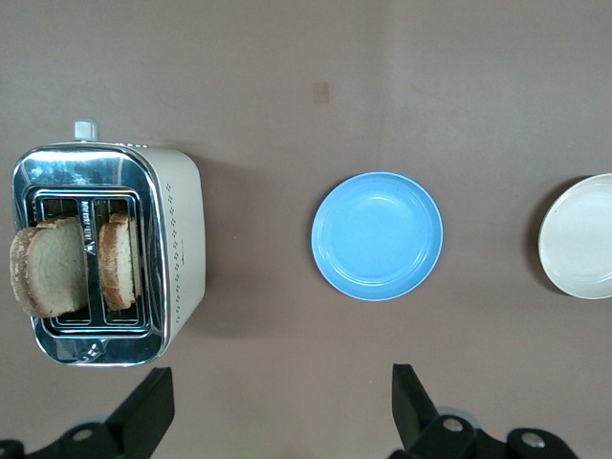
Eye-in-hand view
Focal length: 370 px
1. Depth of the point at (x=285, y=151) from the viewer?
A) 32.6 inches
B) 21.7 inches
B)
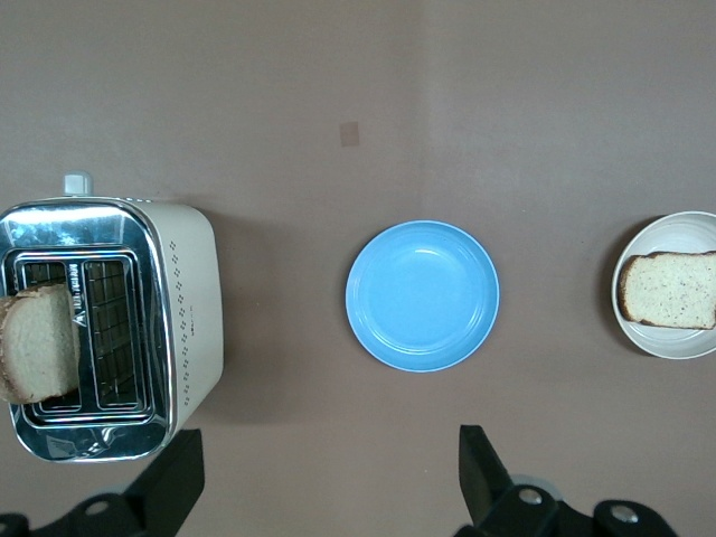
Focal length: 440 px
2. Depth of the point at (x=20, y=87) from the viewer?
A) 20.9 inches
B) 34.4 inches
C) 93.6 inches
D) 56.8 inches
A)
